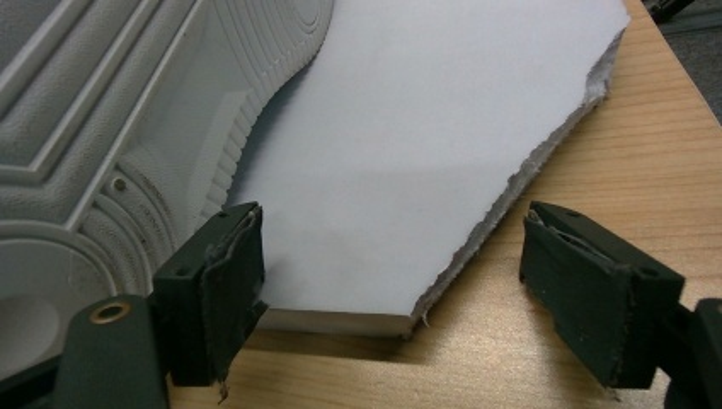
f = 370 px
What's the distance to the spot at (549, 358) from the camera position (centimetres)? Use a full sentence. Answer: The range from the camera to the spot at (549, 358) is 9.2 centimetres.
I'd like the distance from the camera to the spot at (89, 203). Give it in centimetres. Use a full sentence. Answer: The camera sees the spot at (89, 203) at a depth of 7.8 centimetres.
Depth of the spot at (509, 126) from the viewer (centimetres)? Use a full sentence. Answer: The estimated depth of the spot at (509, 126) from the camera is 11.5 centimetres.
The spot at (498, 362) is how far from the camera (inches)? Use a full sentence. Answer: The spot at (498, 362) has a depth from the camera of 3.7 inches.
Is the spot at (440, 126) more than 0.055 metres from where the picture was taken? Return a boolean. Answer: true
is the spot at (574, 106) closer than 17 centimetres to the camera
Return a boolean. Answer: true
